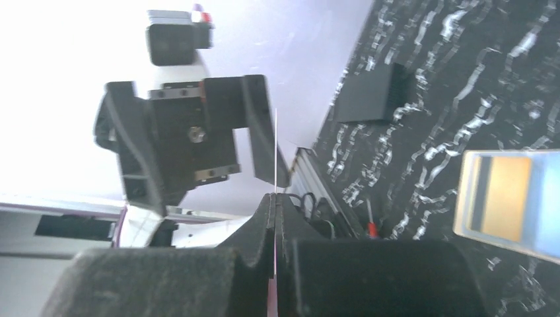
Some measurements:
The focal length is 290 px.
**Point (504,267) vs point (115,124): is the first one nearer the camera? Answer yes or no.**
No

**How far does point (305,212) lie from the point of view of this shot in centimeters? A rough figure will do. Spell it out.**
Seventy-five centimetres

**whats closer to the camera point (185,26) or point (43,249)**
Point (185,26)

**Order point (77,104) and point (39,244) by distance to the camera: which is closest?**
Point (77,104)

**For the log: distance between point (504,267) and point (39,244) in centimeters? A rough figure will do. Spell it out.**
Three hundred twenty-seven centimetres

